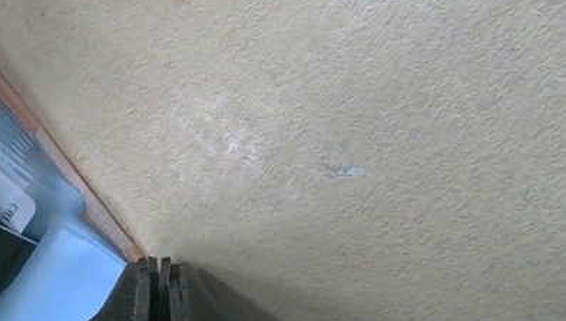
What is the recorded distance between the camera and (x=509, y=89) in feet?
0.386

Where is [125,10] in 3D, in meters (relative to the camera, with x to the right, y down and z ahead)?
(-0.039, -0.037, 0.150)

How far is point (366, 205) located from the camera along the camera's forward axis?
13.2 centimetres

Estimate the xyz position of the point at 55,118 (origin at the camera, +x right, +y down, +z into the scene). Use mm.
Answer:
(-63, -12, 165)

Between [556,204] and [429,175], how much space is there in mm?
21

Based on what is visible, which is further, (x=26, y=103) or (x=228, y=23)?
(x=26, y=103)

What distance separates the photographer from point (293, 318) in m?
0.143

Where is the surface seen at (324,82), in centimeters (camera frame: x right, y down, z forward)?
(0.8, -1.6, 13.2)

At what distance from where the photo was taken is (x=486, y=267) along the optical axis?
124 millimetres

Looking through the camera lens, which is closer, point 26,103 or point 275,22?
point 275,22

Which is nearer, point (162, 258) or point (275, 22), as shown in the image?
point (275, 22)

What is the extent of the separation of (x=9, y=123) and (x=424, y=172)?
4.31 inches

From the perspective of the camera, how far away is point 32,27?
0.539 ft

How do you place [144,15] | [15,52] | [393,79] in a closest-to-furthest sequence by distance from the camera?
1. [393,79]
2. [144,15]
3. [15,52]

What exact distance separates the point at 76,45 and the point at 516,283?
0.115m

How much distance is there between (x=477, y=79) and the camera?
0.392ft

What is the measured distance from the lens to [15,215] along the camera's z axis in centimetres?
15.7

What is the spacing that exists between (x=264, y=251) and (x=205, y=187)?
2.0 cm

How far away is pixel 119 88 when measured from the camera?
154mm

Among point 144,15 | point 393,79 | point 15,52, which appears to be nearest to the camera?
point 393,79

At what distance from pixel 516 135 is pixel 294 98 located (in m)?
0.043

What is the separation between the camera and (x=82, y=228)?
0.525 ft
